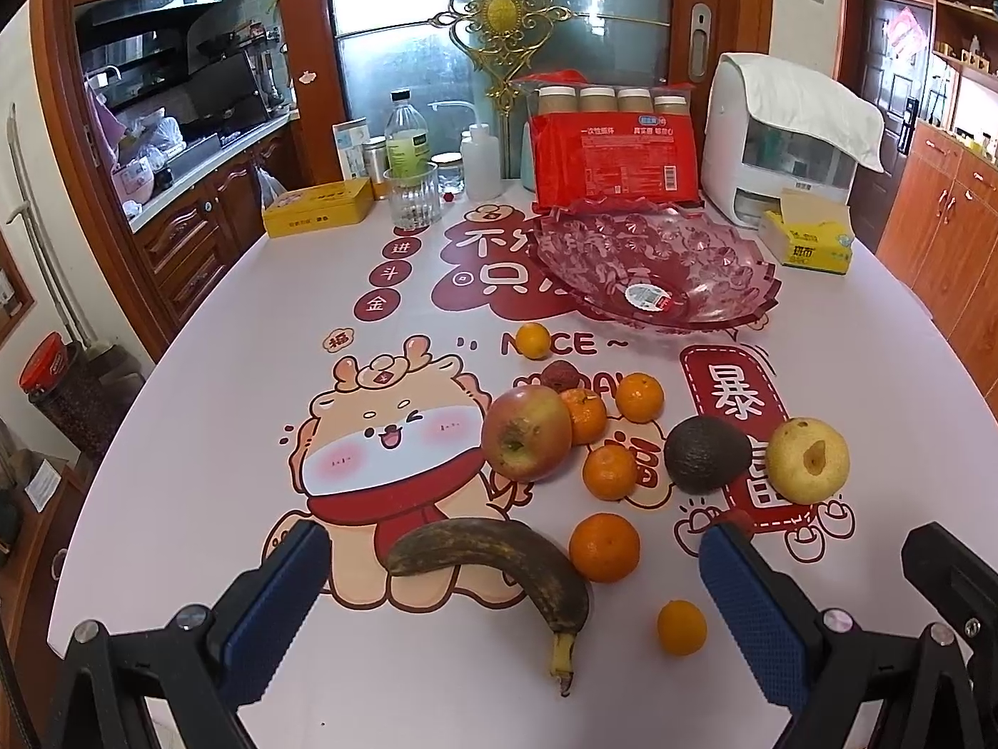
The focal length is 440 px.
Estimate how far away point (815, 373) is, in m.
0.39
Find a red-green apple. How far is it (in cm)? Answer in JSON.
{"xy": [526, 430], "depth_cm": 28.3}
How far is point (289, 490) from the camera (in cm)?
32.2
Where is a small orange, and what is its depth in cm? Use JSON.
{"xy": [605, 543], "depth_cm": 25.4}
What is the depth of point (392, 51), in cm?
58.0
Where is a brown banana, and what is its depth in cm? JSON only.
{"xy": [506, 546], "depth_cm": 26.0}
